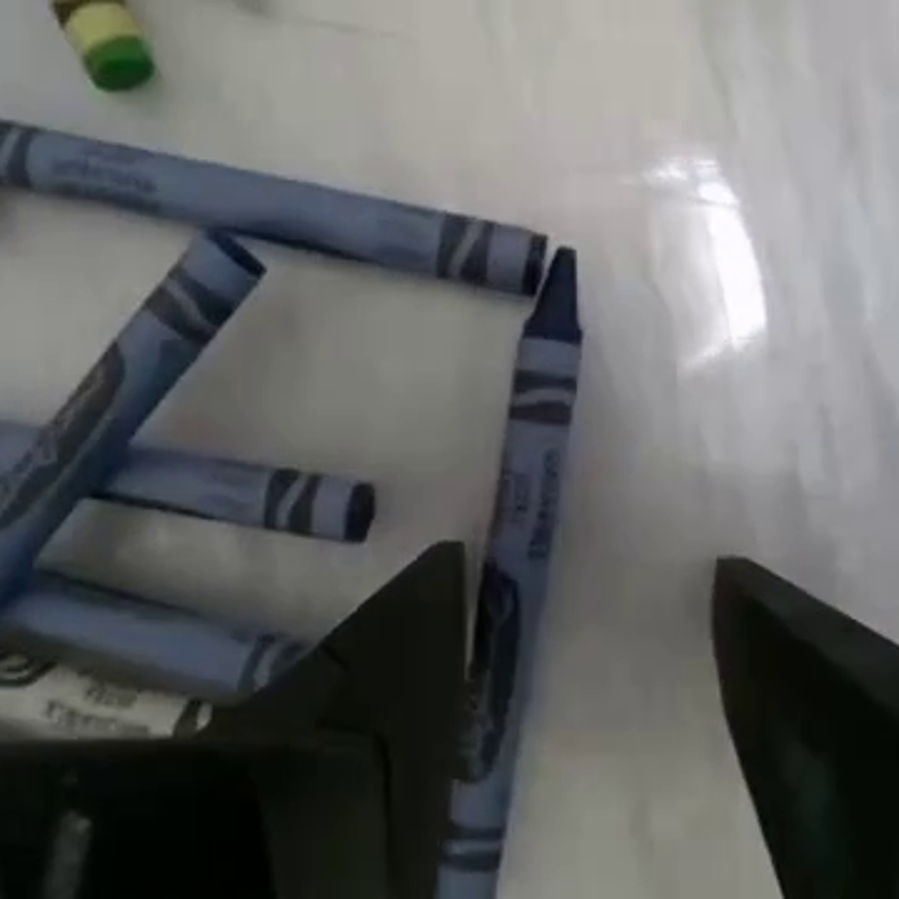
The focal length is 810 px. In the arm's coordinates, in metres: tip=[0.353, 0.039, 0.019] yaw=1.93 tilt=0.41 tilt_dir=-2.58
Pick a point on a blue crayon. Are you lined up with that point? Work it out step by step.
Blue crayon: at (513, 583)
Going straight down, the gripper lands at: (601, 589)
Error right in the image ≈ -0.011 m
Error up in the image ≈ 0.002 m
Image right, in the arm's axes = (cos(yaw), sin(yaw)) = (cos(1.93), sin(1.93)) = (-0.352, 0.936)
Image up, in the arm's axes = (-sin(yaw), cos(yaw)) = (-0.936, -0.352)
Move = error right × image right + error up × image up = -0.011 × (-0.352, 0.936) + 0.002 × (-0.936, -0.352) = (0.002, -0.011) m
New position = tip + move = (0.353, 0.039) + (0.002, -0.011) = (0.355, 0.028) m
Length of the move = √(0.002² + (-0.011)²) = 0.011 m
Lined up (within 0.02 m)? 0.011 < 0.02, so yes
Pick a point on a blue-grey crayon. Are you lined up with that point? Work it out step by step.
Blue-grey crayon: at (363, 228)
Going straight down, the gripper lands at: (601, 589)
Error right in the image ≈ -0.030 m
Error up in the image ≈ 0.046 m
Image right, in the arm's axes = (cos(yaw), sin(yaw)) = (cos(1.93), sin(1.93)) = (-0.352, 0.936)
Image up, in the arm's axes = (-sin(yaw), cos(yaw)) = (-0.936, -0.352)
Move = error right × image right + error up × image up = -0.030 × (-0.352, 0.936) + 0.046 × (-0.936, -0.352) = (-0.032, -0.044) m
New position = tip + move = (0.353, 0.039) + (-0.032, -0.044) = (0.321, -0.005) m
Length of the move = √((-0.032)² + (-0.044)²) = 0.054 m
Lined up (within 0.02 m)? 0.054 ≥ 0.02, so no
